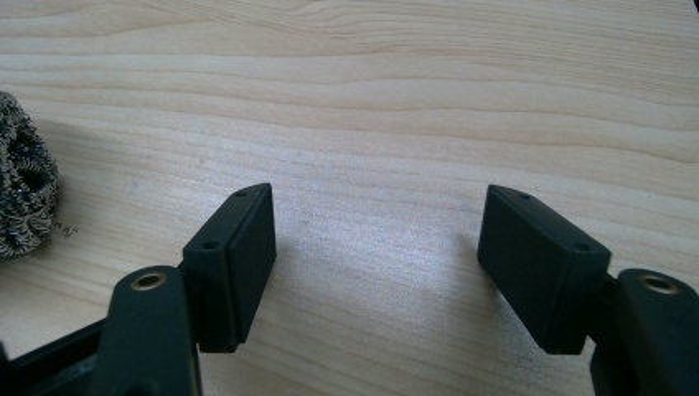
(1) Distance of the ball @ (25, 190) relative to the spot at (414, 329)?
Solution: The spot at (414, 329) and the ball @ (25, 190) are 0.112 metres apart.
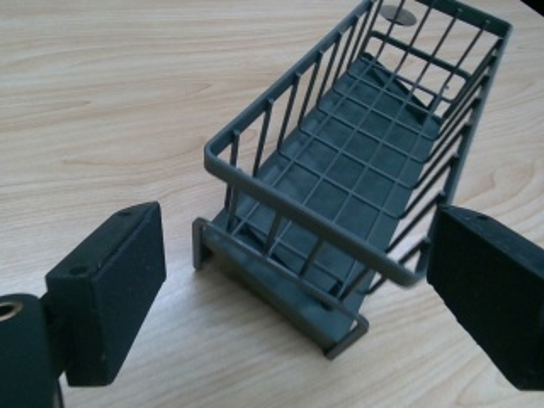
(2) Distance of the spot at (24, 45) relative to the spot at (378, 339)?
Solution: The spot at (378, 339) and the spot at (24, 45) are 0.360 metres apart.
